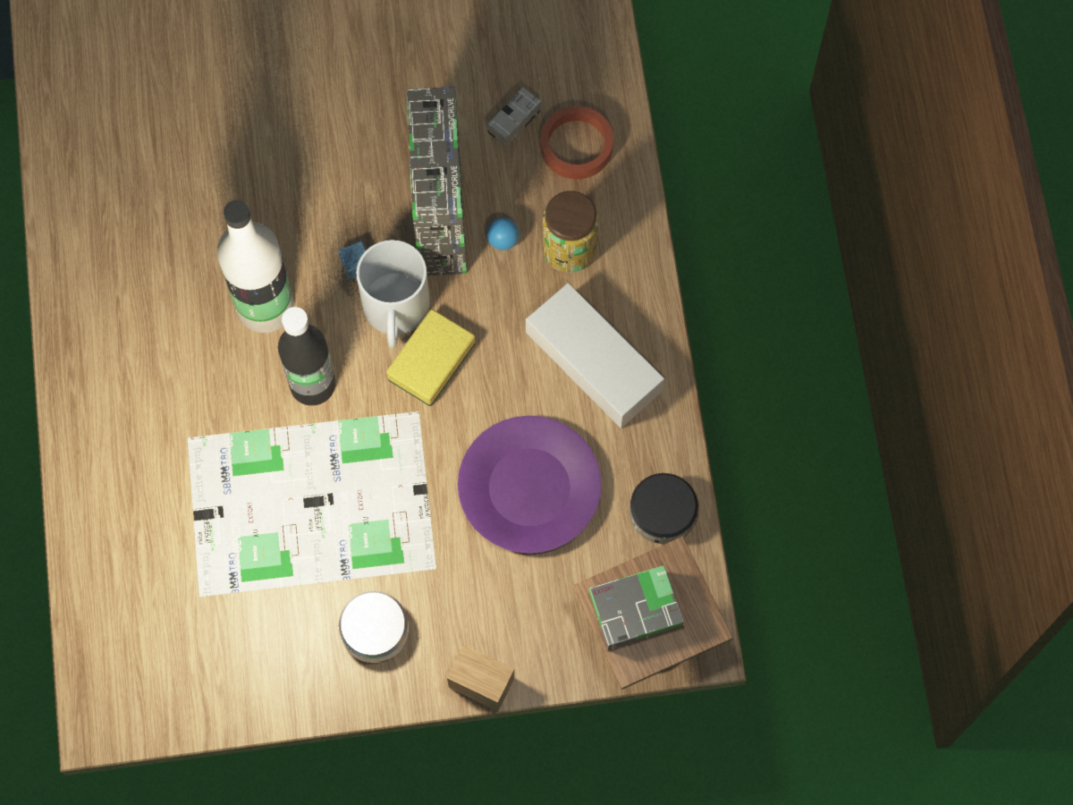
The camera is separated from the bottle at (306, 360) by 2.75m.
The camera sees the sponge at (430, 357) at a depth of 2.88m.
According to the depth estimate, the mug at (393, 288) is 2.94m from the camera.
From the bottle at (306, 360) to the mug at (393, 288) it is 0.23m.
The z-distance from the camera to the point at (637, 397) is 2.85m.
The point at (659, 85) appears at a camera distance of 3.78m.
